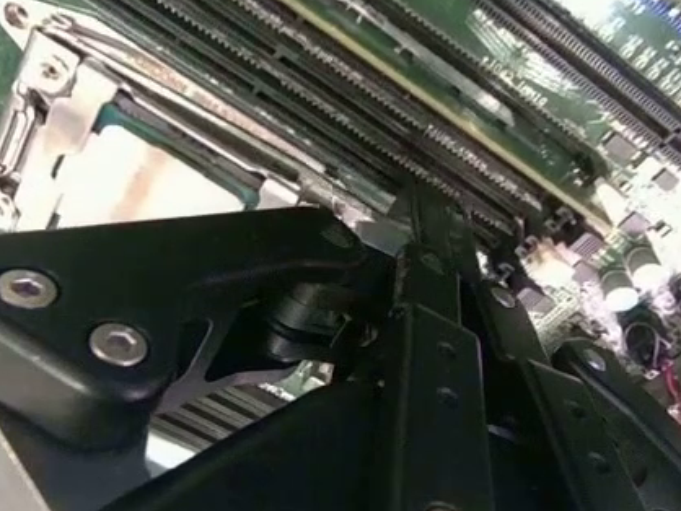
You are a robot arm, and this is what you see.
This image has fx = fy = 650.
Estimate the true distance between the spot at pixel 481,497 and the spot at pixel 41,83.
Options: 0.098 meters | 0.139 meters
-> 0.139 meters
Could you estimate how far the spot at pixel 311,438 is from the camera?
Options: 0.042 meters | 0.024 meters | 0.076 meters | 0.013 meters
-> 0.076 meters
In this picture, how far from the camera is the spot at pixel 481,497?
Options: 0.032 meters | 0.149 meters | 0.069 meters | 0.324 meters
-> 0.069 meters
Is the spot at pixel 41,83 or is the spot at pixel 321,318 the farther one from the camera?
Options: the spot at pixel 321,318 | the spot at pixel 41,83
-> the spot at pixel 41,83
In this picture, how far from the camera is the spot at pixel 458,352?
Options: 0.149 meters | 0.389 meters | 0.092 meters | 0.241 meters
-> 0.092 meters
